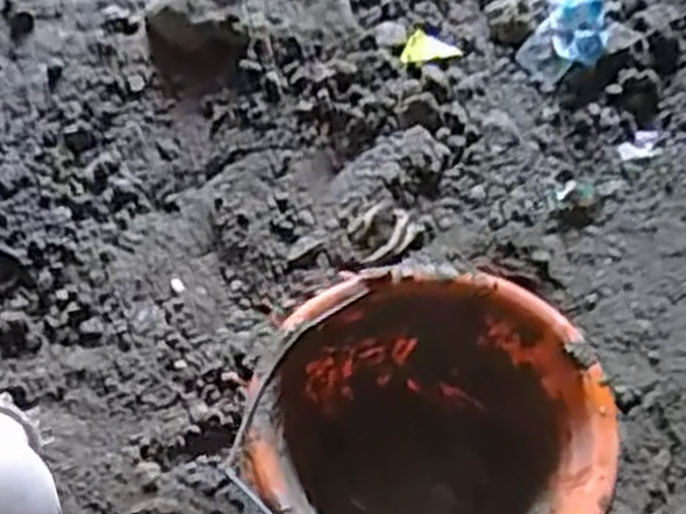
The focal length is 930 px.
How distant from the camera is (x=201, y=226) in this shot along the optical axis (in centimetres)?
87.5

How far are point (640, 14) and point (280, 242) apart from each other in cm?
46.4

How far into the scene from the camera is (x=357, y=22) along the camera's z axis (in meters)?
0.997

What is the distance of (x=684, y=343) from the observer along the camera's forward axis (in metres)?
0.886

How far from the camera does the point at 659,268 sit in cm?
92.1

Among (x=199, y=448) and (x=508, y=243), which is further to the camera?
(x=508, y=243)

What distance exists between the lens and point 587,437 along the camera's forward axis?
657 millimetres

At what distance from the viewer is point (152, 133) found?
2.941 ft

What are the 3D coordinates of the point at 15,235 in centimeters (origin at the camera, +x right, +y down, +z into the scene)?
(-29.5, -1.8, 82.1)

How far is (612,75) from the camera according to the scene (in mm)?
994

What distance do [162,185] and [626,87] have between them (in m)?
0.478

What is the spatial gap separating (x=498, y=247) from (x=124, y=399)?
1.266 ft

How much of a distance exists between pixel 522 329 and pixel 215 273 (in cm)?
29.3

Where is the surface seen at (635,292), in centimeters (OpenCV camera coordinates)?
(27.7, 3.7, 90.8)

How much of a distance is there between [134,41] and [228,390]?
1.200 ft

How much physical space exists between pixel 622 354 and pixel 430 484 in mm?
228

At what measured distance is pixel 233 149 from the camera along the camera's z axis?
915 millimetres

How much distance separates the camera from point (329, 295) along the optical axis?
0.695 m

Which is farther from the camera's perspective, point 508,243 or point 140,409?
point 508,243

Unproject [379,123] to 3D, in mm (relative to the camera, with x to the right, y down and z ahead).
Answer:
(34, -129, 954)
